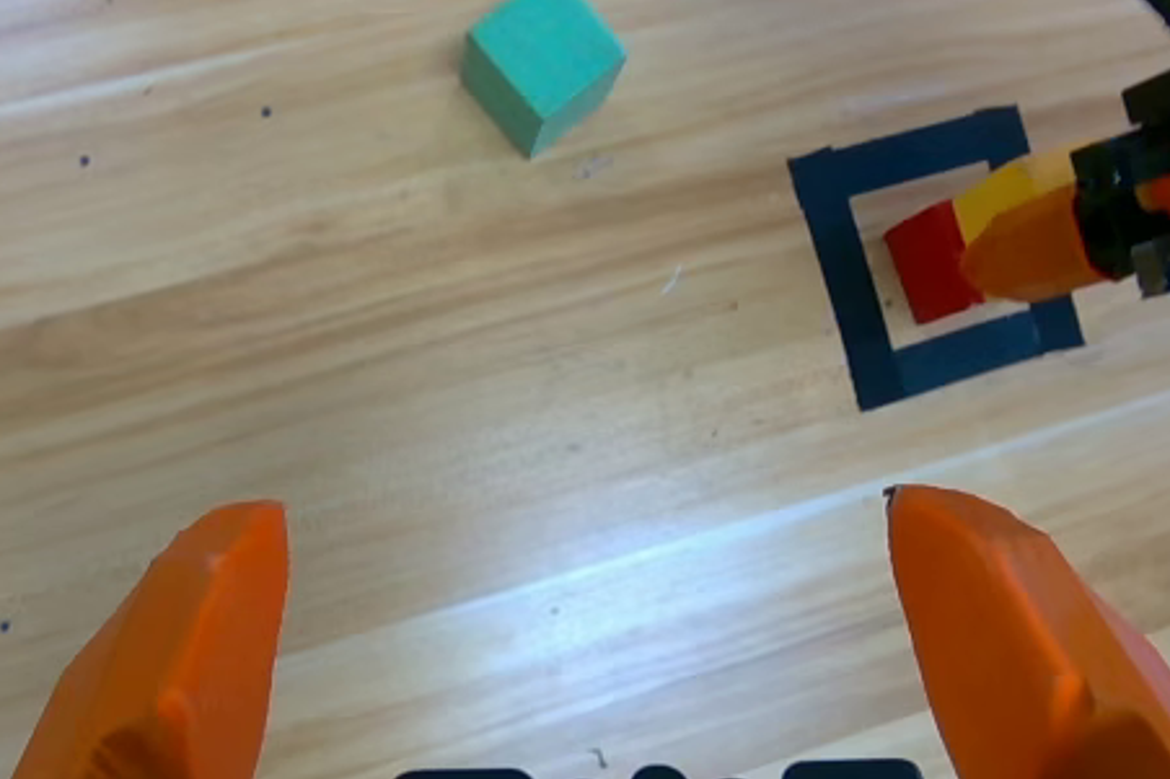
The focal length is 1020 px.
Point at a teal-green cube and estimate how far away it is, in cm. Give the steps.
Pixel: (544, 60)
Opposite edges: (483, 107), (599, 16)
Span in the image = sqrt((599 - 483)^2 + (107 - 16)^2) = 147 px
Physical span ≈ 5.3 cm
Depth = focal length * physical span / span in the image = 1020 * 5.3 / 147 = 36.8 cm
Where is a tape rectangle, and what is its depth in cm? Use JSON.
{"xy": [855, 275], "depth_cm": 40.1}
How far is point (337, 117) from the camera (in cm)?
37.8
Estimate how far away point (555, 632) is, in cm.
37.9
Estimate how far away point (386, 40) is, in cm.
38.2
